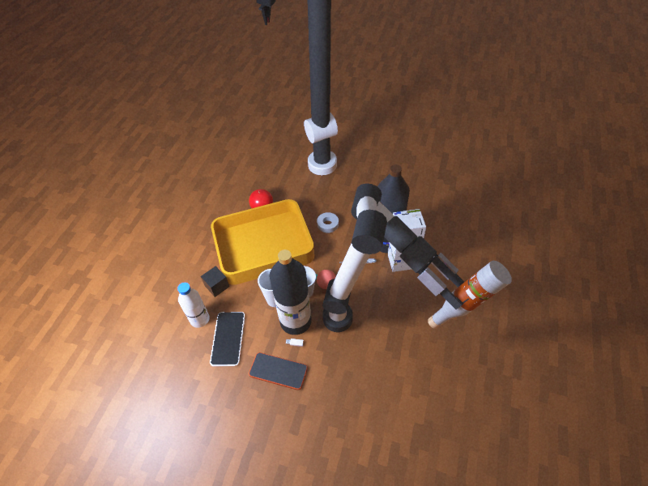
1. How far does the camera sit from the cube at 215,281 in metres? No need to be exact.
1.3
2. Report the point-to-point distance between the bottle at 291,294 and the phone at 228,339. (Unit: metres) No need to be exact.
0.3
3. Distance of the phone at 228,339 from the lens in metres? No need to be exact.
1.3
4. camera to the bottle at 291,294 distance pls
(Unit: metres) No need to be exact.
1.1
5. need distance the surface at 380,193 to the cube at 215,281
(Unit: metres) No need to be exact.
0.5
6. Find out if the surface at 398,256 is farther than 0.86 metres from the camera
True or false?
True
